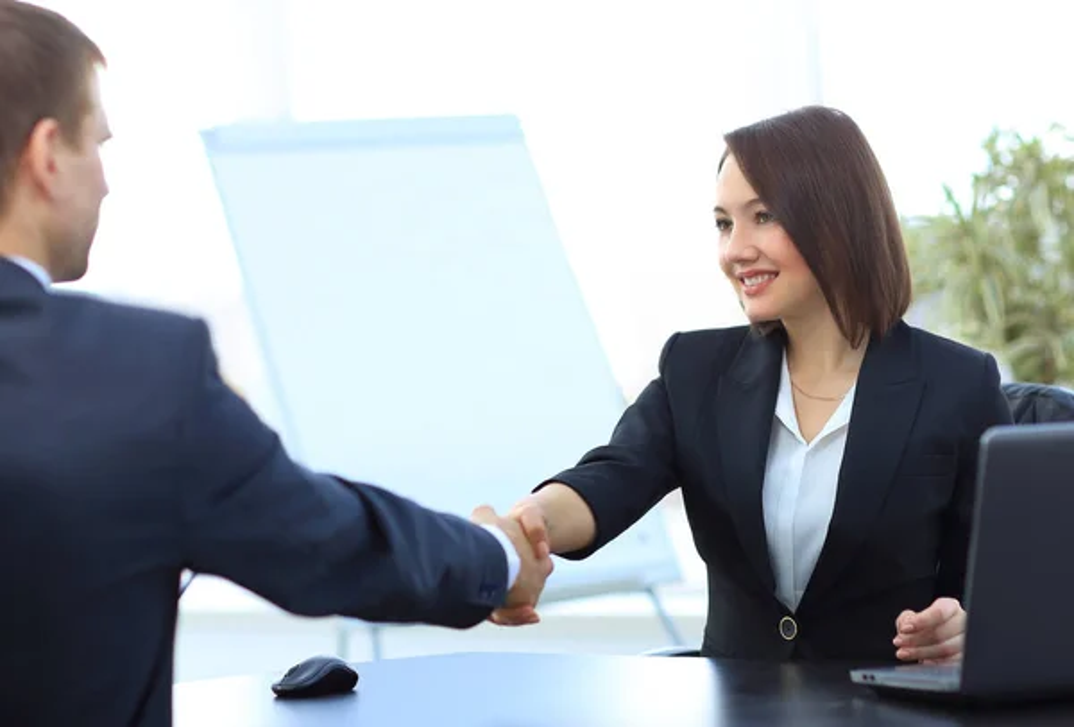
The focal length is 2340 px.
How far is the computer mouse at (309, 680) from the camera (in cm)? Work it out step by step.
Opposite edges: (271, 685), (358, 676)
Physical size ≈ 9.7 cm
Size in pixels = √((358 − 271)² + (685 − 676)²) = 87 px
Depth = focal length × physical size / size in pixels = 2340 × 9.7 / 87 = 260.9 cm
